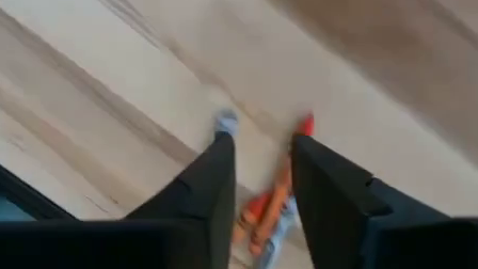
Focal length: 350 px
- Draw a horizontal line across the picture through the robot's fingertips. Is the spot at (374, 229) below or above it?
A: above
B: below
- B
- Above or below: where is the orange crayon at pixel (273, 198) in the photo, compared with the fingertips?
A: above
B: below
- B
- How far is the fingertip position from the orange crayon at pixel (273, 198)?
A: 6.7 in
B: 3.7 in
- B
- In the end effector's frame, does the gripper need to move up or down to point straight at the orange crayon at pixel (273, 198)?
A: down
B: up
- A
